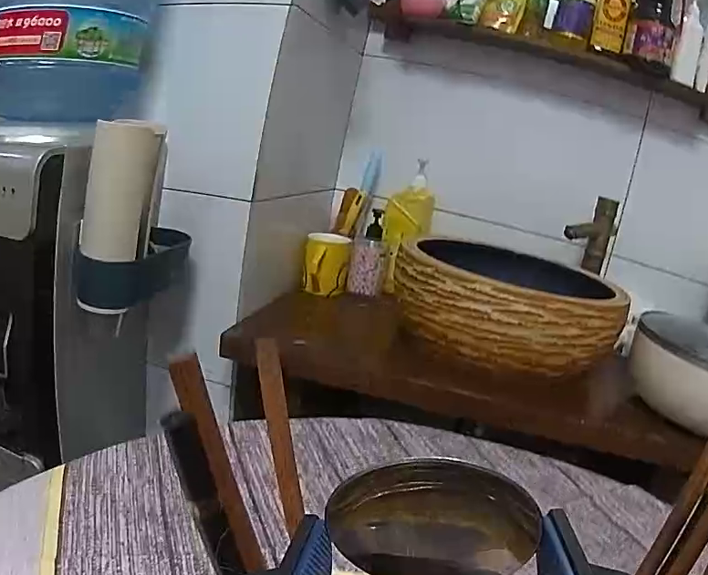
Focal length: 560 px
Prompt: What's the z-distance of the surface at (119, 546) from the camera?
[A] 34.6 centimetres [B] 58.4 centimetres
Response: A

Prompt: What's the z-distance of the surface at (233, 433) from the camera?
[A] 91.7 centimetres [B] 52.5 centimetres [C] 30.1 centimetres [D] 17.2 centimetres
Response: B

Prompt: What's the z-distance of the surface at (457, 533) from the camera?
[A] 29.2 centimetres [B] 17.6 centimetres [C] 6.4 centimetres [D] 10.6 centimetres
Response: D

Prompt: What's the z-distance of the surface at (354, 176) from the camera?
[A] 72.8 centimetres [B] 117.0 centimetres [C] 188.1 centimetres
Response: B

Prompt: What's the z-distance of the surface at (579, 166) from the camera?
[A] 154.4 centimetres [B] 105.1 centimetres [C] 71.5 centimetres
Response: B

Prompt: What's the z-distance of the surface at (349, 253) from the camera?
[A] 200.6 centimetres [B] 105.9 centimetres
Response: B

